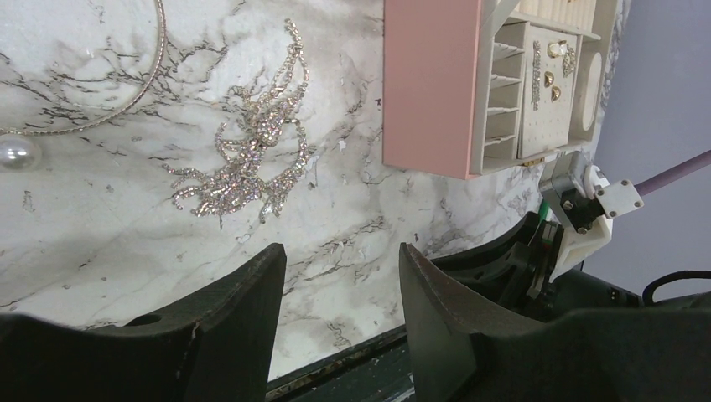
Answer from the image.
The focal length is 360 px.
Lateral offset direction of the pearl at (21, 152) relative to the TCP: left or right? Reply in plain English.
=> With the gripper as reference, the pearl at (21, 152) sits to the left.
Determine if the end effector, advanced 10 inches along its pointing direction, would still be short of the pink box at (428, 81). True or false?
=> false
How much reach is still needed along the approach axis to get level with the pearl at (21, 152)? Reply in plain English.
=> The gripper's remaining advance to be level with the pearl at (21, 152) is 1.2 inches.
